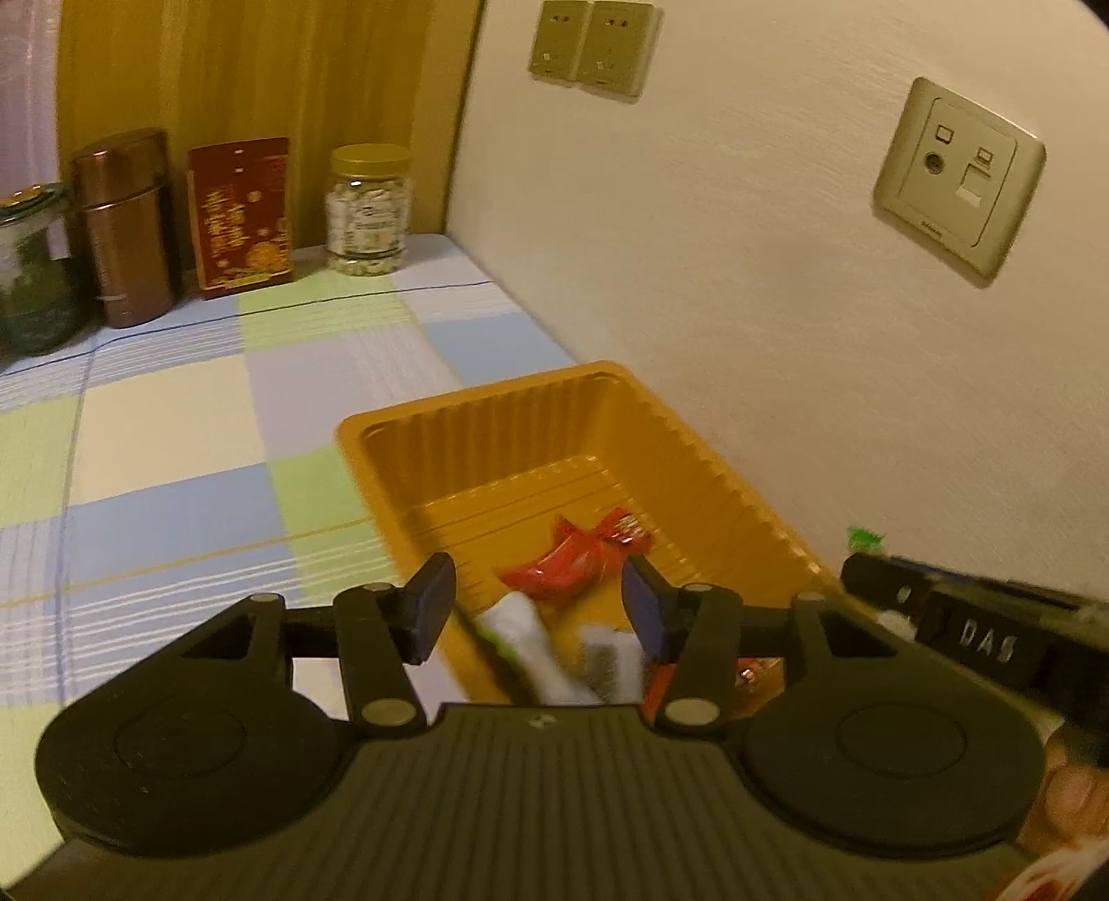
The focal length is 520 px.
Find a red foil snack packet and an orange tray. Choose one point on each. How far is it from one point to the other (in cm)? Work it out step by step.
Red foil snack packet: pixel (583, 558), depth ≈ 28.2 cm
Orange tray: pixel (471, 473), depth ≈ 34.0 cm
Gap across the image ≈ 8.1 cm
Depth gap = 34.0 - 28.2 = 5.8 cm
Total distance = √(gap across the image² + depth gap²) = √(8.1² + 5.8²) = 10.0 cm
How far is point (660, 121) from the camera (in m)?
0.335
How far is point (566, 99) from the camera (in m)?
0.411
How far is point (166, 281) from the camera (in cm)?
41.8
